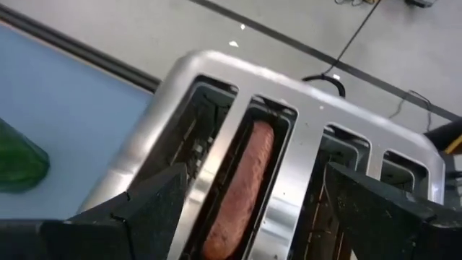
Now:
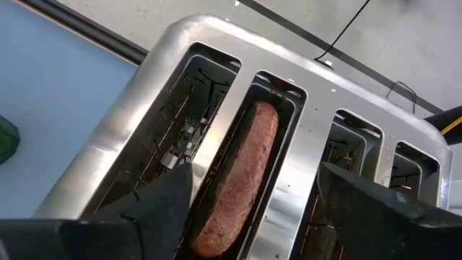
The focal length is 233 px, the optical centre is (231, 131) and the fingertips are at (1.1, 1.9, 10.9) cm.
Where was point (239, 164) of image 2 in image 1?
[237, 176]
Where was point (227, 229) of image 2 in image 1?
[229, 233]
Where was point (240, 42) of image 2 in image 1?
[237, 71]
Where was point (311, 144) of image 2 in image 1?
[303, 155]
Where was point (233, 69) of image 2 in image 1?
[233, 94]
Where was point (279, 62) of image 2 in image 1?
[272, 85]
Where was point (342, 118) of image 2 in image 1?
[333, 131]
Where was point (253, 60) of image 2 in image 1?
[249, 85]
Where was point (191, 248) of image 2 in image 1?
[201, 253]
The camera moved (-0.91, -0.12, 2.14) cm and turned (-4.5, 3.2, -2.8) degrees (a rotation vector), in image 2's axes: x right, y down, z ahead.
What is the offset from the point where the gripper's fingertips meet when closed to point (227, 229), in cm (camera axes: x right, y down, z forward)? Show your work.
Match in image 1: (229, 233)
Lens distortion: small
With the camera's turn undone = (229, 233) rotated by (4.5, -3.2, 2.8) degrees = (212, 212)
Parallax in y = 212 - 229 = -17 px
Pixels from centre = 212 - 131 = 81 px
Depth = (focal length * move down - pixels from centre * move ahead) / parallax = (233 * (-0.12) - 81 * 2.14) / (-17) = (-27.96 - 173.34) / (-17) = -201.3 / (-17) = 11.8 cm
Right of the camera = (x - centre x) * depth / focal length = (227 - 231) * 11.8 / 233 = -0.2 cm
Down from the camera = (y - centre y) * depth / focal length = (229 - 131) * 11.8 / 233 = 5.0 cm
Offset = (right, down, depth) - fingertips = (-0.2, 5.0, 11.8) - (1.1, 1.9, 10.9) = (-1.3, 3.1, 0.9) cm
Is that point where the fingertips would close? no
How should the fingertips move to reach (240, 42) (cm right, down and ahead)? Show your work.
Match in image 1: (237, 71)
Lens distortion: small, but the shift is too small to rely on once the turn is undone
Depth by eye: about 15.7 cm
Right of the camera = (x - centre x) * depth / focal length = (240 - 231) * 15.7 / 233 = 0.6 cm
Down from the camera = (y - centre y) * depth / focal length = (42 - 131) * 15.7 / 233 = -6.0 cm
Offset = (right, down, depth) - fingertips = (0.6, -6.0, 15.7) - (1.1, 1.9, 10.9) = (-0.5, -7.9, 4.8) cm
Is that point where the fingertips would close? no
